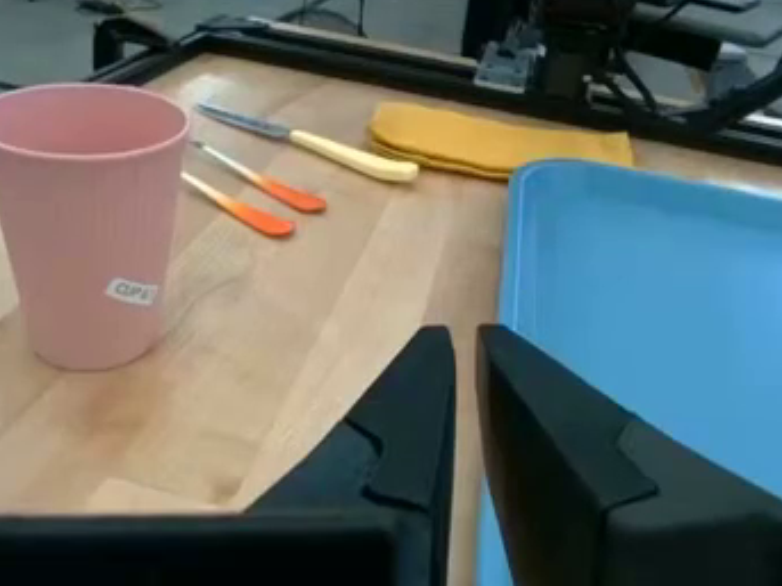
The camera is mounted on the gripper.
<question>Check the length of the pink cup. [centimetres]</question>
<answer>about 12.4 centimetres</answer>
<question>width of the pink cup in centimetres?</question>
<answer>about 6.7 centimetres</answer>
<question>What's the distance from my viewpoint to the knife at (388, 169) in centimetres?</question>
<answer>about 54.0 centimetres</answer>
